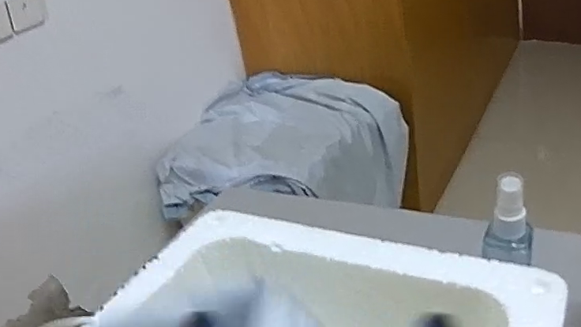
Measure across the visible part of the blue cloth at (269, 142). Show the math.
Real span ≈ 69.5 cm
Edges: (169, 148), (408, 135)
Apparent span = √((408 - 169)² + (148 - 135)²) = 239 px
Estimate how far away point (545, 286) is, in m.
0.168
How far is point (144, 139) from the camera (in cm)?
129.2
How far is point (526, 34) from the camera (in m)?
3.367
